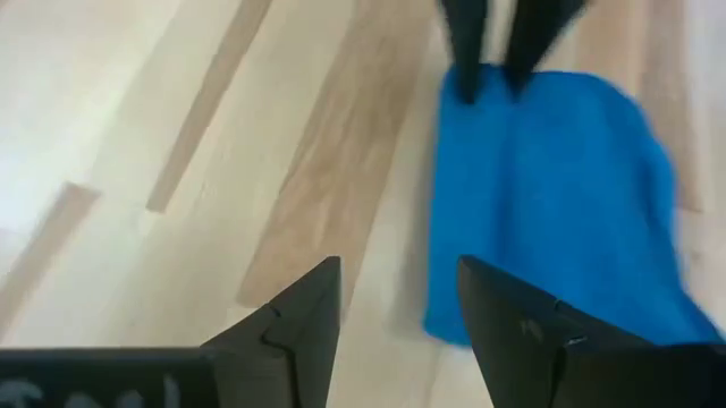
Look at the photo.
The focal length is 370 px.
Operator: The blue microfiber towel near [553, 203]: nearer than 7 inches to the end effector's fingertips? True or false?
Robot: true
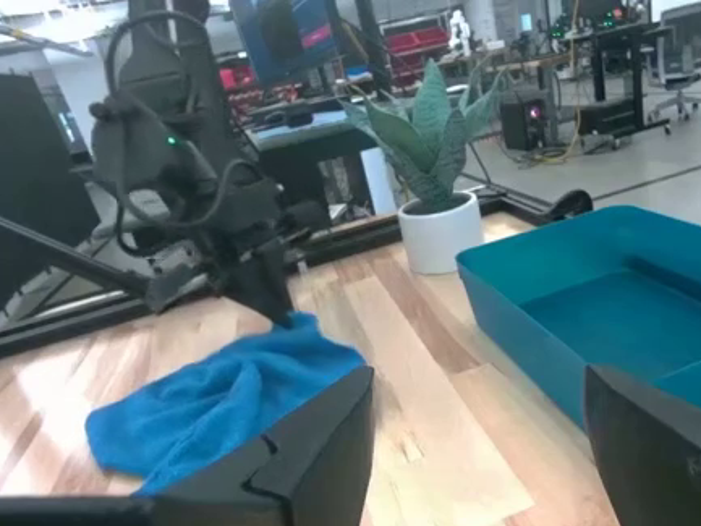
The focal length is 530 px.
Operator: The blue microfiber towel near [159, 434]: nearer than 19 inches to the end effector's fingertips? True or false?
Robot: true
